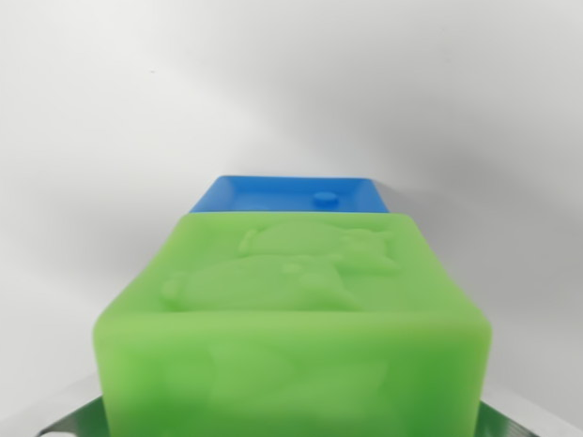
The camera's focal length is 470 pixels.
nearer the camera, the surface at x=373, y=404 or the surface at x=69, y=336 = the surface at x=373, y=404
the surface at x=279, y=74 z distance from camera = 15.4 centimeters
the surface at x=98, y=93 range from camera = 15.7 centimeters
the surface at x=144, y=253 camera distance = 17.3 centimeters
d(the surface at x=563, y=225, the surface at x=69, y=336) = 18.5 centimeters
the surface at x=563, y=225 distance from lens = 16.6 centimeters
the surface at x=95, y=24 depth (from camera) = 15.2 centimeters
